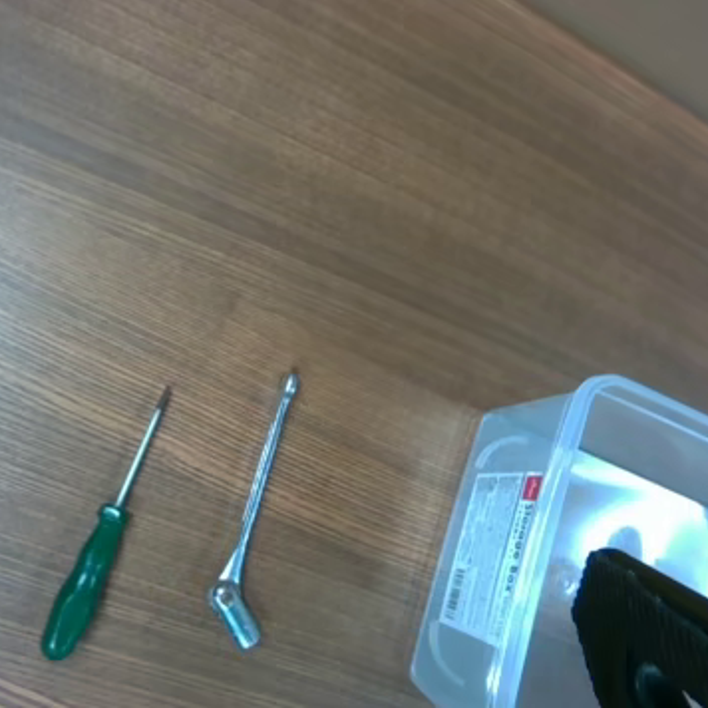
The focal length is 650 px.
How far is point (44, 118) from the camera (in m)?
0.348
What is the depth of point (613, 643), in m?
0.086
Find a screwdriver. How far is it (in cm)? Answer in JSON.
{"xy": [74, 605], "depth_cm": 30.5}
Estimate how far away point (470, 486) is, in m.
0.364
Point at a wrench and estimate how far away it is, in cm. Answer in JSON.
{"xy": [225, 599], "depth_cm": 32.8}
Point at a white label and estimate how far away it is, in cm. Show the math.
Position in the image: (496, 526)
Opposite edges: (469, 633), (510, 473)
Apparent size = √((510 - 469)² + (633 - 473)²) = 165 px
True size ≈ 7.9 cm
Distance = focal length × true size / apparent size = 650 × 7.9 / 165 = 31.1 cm
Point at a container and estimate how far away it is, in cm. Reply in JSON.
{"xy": [605, 468], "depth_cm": 40.4}
